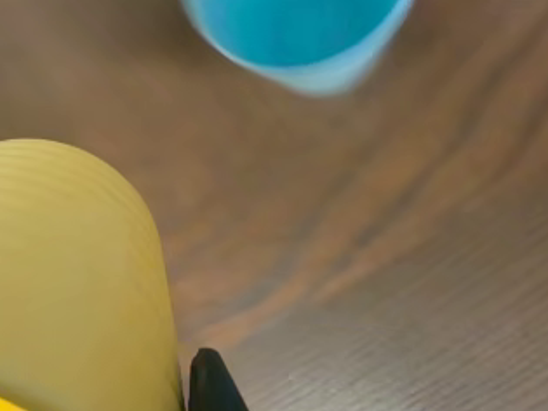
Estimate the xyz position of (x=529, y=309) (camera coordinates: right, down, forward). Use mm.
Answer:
(102, 42, 252)

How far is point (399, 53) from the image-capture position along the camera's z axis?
26.0cm

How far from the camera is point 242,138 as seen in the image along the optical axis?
27.1cm

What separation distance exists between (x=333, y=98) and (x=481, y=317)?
0.368 ft

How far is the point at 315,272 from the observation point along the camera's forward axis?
26.6 cm

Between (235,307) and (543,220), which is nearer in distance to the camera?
(543,220)

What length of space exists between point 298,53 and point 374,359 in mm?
141

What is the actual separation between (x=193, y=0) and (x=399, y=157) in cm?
11.8

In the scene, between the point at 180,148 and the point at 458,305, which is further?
the point at 180,148

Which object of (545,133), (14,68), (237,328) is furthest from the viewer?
(14,68)

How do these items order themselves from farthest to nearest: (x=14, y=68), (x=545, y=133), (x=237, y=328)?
1. (x=14, y=68)
2. (x=237, y=328)
3. (x=545, y=133)

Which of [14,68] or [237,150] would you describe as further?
[14,68]

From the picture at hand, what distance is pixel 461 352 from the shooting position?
25.6 cm

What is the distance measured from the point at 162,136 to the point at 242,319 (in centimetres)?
9.7

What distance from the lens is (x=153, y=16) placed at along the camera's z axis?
279mm

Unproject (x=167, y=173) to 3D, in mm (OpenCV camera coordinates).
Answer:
(-53, -16, 277)

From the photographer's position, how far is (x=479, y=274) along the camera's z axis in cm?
25.5

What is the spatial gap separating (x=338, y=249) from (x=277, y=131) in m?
0.061

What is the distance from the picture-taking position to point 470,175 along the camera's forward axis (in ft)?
0.837

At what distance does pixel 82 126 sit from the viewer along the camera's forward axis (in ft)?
0.936

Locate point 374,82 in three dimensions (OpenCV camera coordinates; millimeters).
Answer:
(43, -55, 261)

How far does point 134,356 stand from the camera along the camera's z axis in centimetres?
7.7

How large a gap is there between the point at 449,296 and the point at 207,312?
10.7 cm
